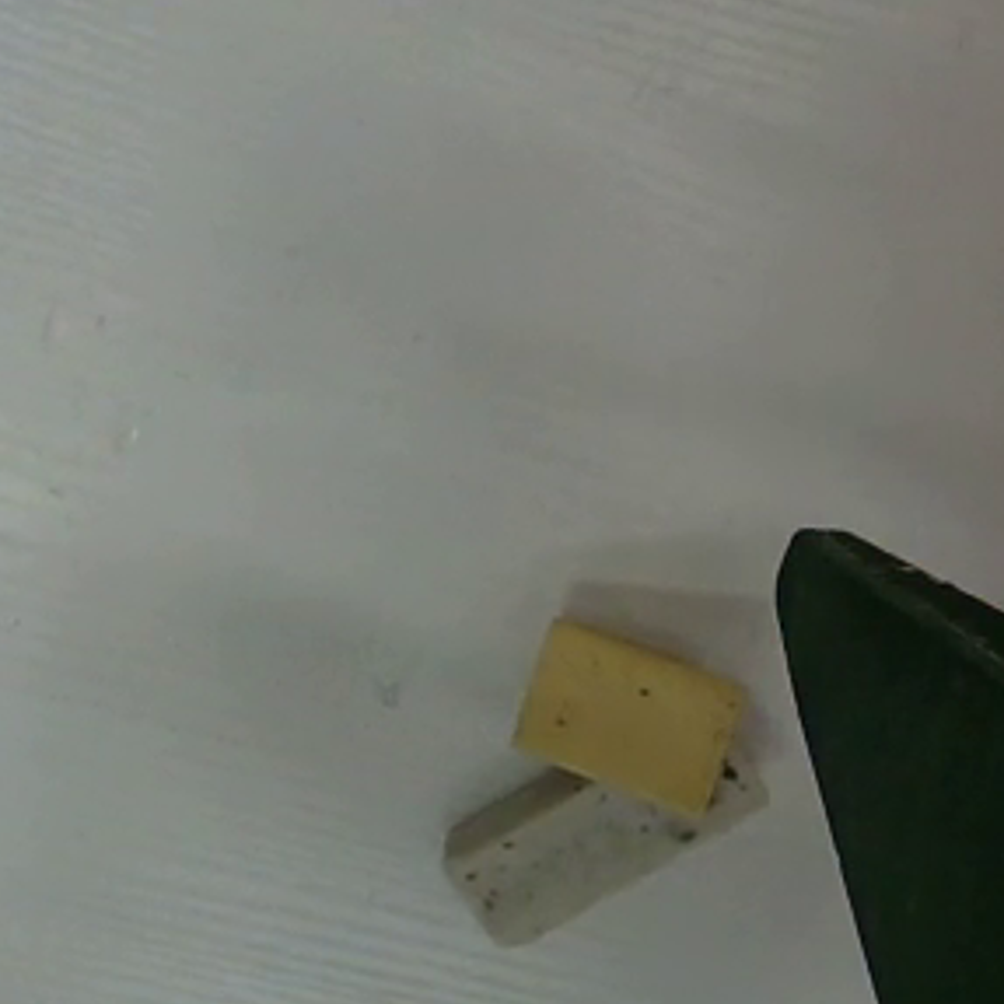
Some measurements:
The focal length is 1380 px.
(1) How long is the beige eraser seen at (631, 718) please (mm)?
Solution: Estimated 31 mm.
(2) What would you say the width of the beige eraser seen at (631, 718) is (mm)?
Solution: Something like 22 mm.
